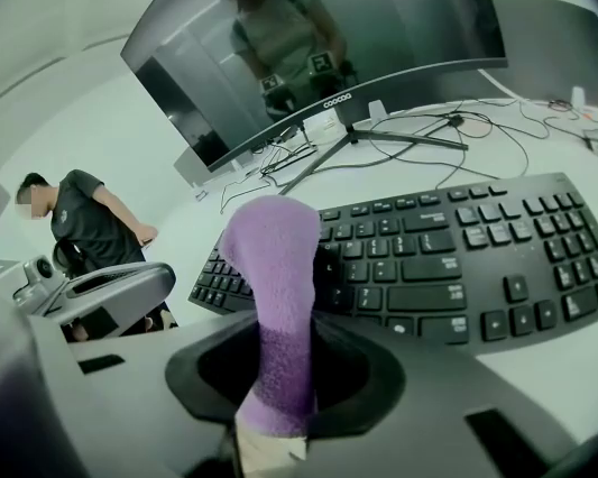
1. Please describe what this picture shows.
A gripper holds a fuzzy purple item above a white desk with a black keyboard, a monitor and loose cables, while a person in dark clothing stands to the left.
2. Looking at this photo, would you say the spot at pixel (310, 300) is nearer to the camera than the spot at pixel (209, 131)? (yes/no)
Yes.
3. How far into the scene is the point located at (272, 259), counting from the camera?
Roughly 0.098 metres.
4. Need to know the nearer one: the spot at pixel (212, 123) or the spot at pixel (310, 106).
The spot at pixel (310, 106).
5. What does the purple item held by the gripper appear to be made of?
Soft, fuzzy fabric
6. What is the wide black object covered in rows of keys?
A computer keyboard
